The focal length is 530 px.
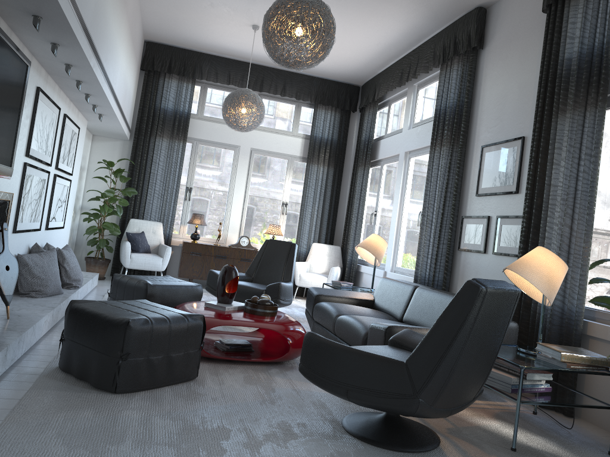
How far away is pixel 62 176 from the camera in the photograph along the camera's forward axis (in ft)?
16.8

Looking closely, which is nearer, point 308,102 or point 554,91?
point 554,91

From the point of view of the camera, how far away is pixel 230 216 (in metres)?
7.70

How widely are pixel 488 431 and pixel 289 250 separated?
3069 mm

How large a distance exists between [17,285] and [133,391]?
6.86 ft

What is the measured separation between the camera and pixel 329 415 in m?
2.69

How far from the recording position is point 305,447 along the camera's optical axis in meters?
2.24

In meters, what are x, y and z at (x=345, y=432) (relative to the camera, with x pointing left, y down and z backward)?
(-0.19, 1.06, -2.47)

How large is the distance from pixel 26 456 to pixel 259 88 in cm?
640

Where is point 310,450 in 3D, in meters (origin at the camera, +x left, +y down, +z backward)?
(-0.02, 1.02, -2.21)

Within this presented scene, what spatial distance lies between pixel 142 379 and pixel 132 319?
317 millimetres

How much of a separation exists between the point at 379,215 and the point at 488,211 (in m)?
2.57

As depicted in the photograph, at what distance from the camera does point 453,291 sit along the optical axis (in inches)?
195

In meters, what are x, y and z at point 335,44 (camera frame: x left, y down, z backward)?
(-0.38, -2.02, -6.56)

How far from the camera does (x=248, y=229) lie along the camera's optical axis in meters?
7.79

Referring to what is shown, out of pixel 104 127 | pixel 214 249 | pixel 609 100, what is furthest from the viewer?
pixel 214 249

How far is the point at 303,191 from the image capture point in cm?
784

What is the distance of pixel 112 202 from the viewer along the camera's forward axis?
6.52 metres

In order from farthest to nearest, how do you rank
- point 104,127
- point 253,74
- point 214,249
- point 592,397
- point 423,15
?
point 253,74 > point 214,249 > point 104,127 > point 423,15 > point 592,397

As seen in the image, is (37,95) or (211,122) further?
(211,122)

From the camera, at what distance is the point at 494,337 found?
90.5 inches

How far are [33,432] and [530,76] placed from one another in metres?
4.14

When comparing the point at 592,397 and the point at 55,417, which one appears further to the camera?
the point at 592,397
